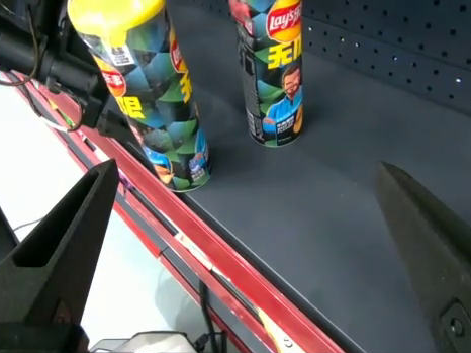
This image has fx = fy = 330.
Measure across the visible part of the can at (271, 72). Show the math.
Physical span ≈ 5.6 cm
Edge pixels: (241, 73), (301, 72)
Apparent span = √((301 − 241)² + (73 − 72)²) = 60 px
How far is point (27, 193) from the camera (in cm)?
176.9
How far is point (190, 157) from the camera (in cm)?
33.6
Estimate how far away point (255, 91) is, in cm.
32.8
